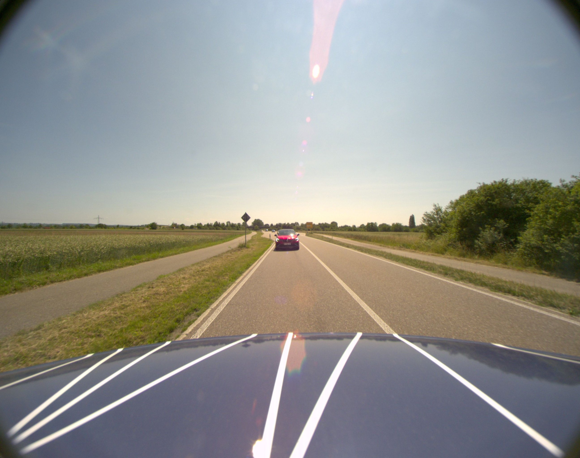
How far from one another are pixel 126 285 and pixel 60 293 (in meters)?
1.54

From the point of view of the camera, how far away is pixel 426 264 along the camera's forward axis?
11406mm

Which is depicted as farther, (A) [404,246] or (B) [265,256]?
(A) [404,246]

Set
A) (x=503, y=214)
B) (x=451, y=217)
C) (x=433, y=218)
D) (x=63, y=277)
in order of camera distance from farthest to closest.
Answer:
(x=433, y=218) > (x=451, y=217) > (x=503, y=214) > (x=63, y=277)

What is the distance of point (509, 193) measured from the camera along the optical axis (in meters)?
13.6

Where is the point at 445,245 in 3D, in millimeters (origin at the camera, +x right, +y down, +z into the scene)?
(12306, 1126, 16257)

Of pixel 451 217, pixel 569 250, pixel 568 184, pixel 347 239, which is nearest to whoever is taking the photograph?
pixel 569 250

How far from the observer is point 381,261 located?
32.4ft

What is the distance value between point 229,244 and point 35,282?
59.0ft

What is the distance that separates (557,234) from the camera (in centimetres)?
880

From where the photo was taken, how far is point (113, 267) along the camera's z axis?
897 cm

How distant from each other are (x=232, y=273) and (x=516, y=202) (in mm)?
17704

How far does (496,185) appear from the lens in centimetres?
1469

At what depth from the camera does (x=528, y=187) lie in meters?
13.4

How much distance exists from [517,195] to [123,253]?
24866mm

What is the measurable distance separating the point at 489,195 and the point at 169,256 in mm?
21899

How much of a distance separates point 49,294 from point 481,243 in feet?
67.0

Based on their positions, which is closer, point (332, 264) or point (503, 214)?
point (332, 264)

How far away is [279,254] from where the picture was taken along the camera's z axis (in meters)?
13.4

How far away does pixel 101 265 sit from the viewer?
30.3ft

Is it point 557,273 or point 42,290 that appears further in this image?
point 557,273

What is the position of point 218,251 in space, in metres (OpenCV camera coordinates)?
(-5.91, 1.64, 16.54)

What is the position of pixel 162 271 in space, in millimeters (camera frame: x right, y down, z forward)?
(-5640, 1754, 8938)
